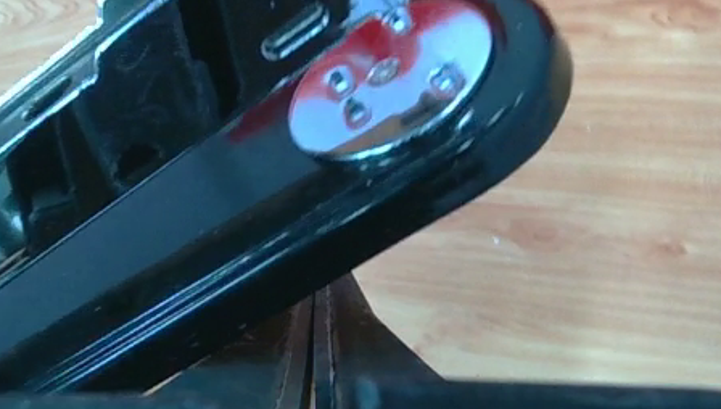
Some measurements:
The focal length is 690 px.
* **depth to the spot at pixel (x=544, y=379):** 26.0 cm
* **the spot at pixel (x=84, y=108) / the spot at pixel (x=174, y=218) distance:** 1.9 cm
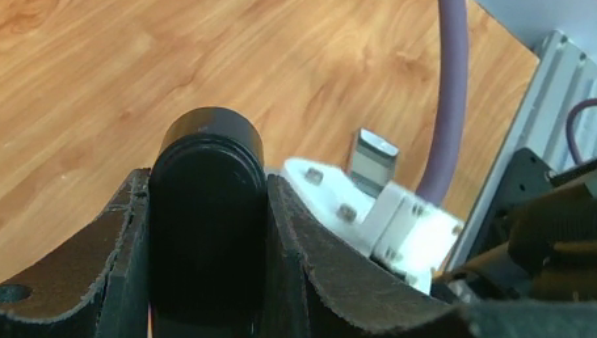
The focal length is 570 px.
* **depth to the spot at pixel (x=53, y=104):** 36.2 cm
* **the spot at pixel (x=11, y=197) / the spot at pixel (x=560, y=127) distance:** 54.1 cm
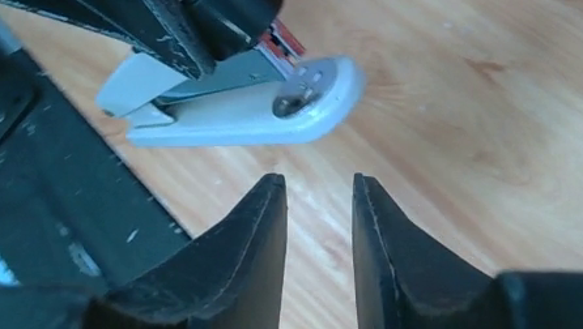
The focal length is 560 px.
* **depth to the spot at pixel (x=541, y=243):** 30.2 cm
* **the spot at pixel (x=188, y=225) / the spot at pixel (x=557, y=259) distance:** 22.8 cm
